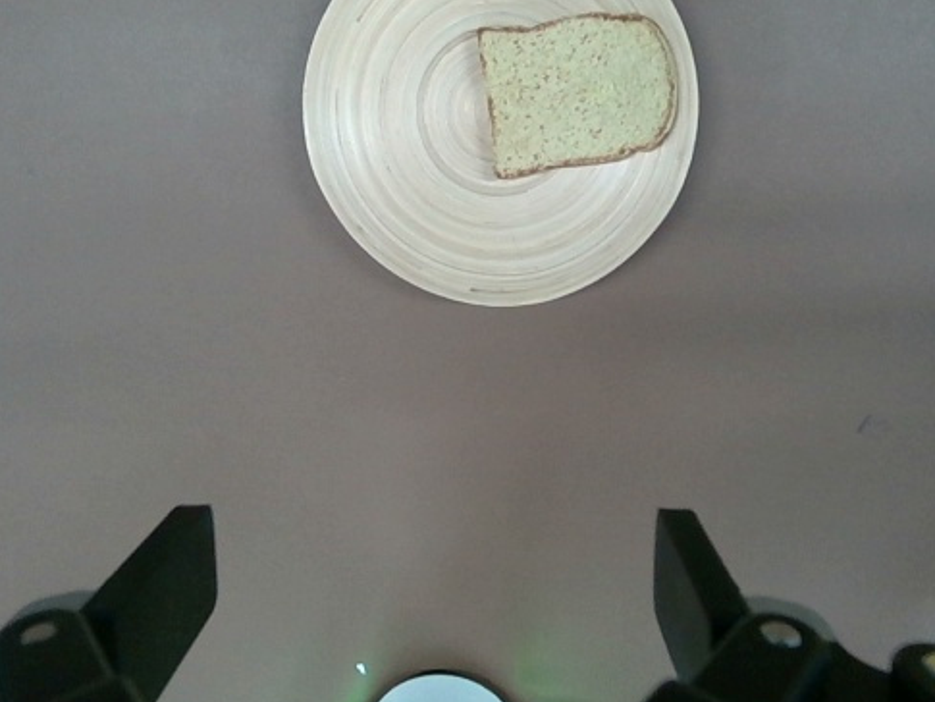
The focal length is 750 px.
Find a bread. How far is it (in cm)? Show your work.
Location: (581, 87)
Opposite edges: (489, 104), (676, 78)
Size in pixels = sqrt((676 - 489)^2 + (104 - 78)^2) = 189 px
Real size ≈ 14.1 cm
Distance from the camera = focal length * real size / size in pixels = 750 * 14.1 / 189 = 56.0 cm
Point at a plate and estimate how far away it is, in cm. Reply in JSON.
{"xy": [396, 116], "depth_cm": 59.4}
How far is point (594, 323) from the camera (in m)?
0.645
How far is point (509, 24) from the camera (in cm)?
57.8
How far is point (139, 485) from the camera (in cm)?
68.4
